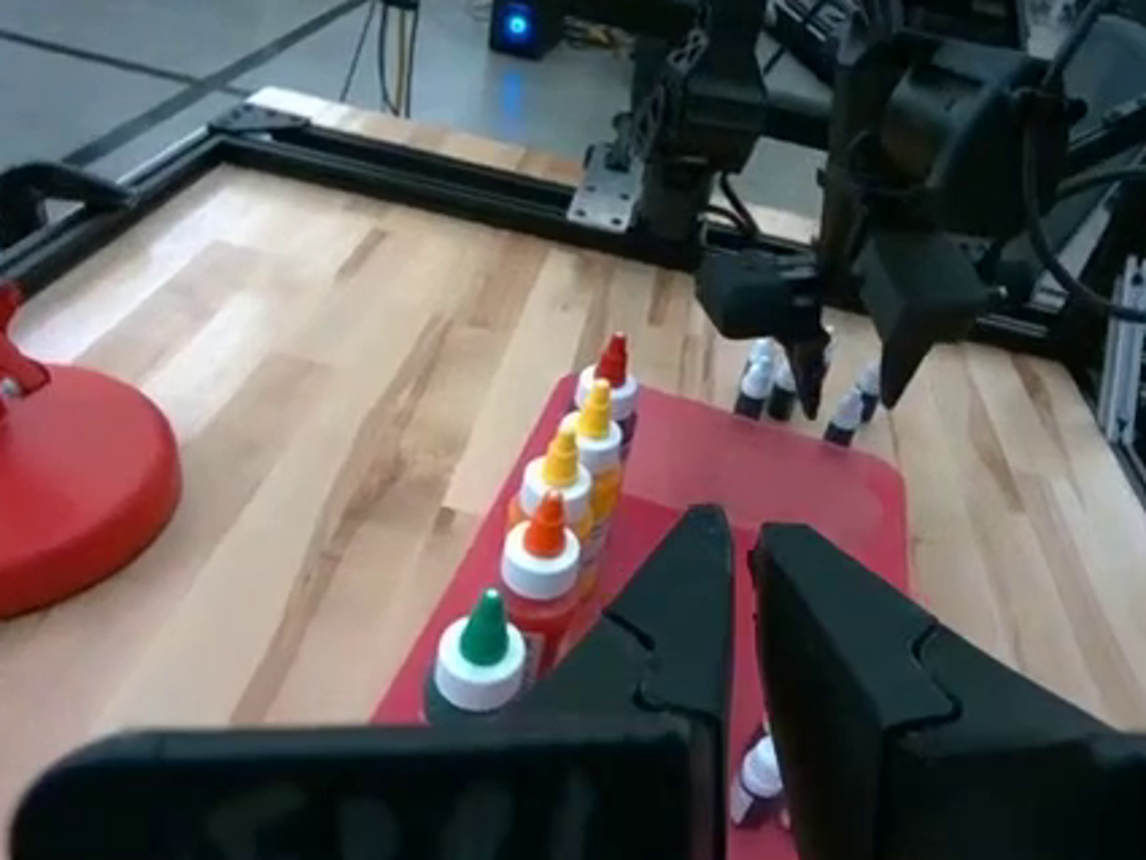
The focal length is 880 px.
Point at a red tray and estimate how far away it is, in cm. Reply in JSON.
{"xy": [710, 456], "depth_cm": 53.0}
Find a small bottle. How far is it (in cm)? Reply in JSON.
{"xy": [484, 653], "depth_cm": 26.6}
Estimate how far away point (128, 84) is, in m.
2.86
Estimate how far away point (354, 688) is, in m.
0.36
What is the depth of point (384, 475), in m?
0.46
